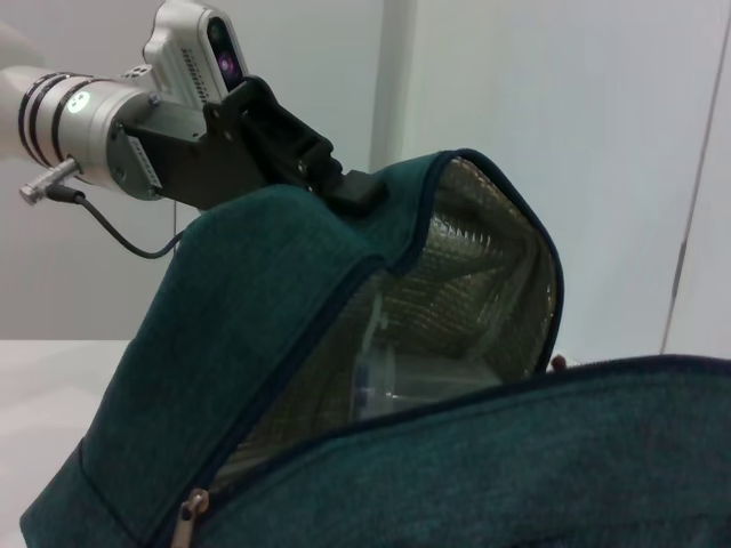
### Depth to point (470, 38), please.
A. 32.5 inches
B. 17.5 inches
A

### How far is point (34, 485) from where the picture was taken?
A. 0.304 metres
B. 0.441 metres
B

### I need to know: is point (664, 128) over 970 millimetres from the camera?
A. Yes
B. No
B

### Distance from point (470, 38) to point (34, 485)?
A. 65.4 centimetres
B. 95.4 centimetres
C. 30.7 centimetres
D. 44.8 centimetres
A

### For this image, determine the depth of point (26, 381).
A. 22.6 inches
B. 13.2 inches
A

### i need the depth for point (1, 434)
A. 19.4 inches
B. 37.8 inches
A

